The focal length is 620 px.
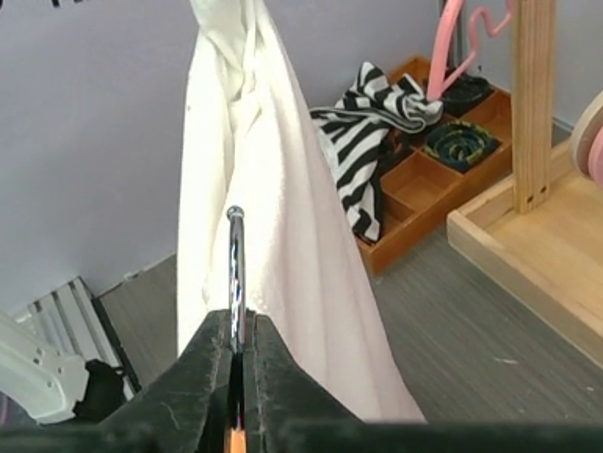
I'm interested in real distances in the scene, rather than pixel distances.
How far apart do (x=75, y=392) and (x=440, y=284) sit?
45.7cm

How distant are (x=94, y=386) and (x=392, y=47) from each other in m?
0.710

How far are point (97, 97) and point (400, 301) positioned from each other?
0.472 m

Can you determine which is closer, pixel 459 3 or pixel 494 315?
pixel 459 3

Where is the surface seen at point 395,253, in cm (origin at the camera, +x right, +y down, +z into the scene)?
(12.2, 3.6, 82.4)

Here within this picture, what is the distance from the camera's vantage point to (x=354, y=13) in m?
0.947

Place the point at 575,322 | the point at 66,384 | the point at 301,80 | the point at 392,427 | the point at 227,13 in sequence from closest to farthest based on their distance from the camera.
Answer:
1. the point at 392,427
2. the point at 227,13
3. the point at 66,384
4. the point at 575,322
5. the point at 301,80

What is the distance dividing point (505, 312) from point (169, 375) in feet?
2.307

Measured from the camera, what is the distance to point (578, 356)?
0.690 m

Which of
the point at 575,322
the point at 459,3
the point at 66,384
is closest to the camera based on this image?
the point at 459,3

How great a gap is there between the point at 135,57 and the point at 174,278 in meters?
0.317

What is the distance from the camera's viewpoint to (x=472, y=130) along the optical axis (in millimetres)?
900

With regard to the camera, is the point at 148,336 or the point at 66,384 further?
the point at 148,336

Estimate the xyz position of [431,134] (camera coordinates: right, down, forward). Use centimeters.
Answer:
(18.3, -13.1, 90.1)

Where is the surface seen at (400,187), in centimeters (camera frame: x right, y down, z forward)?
(13.9, -5.5, 89.5)

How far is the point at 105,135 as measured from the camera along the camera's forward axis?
0.830 meters

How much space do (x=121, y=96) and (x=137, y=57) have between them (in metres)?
0.056

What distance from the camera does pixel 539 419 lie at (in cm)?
65.2

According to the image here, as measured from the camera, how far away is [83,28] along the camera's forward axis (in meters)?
0.735

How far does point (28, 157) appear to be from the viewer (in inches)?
30.98

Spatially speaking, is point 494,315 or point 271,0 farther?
point 271,0

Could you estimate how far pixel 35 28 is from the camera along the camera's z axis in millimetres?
705

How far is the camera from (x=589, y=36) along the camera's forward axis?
2.772 ft
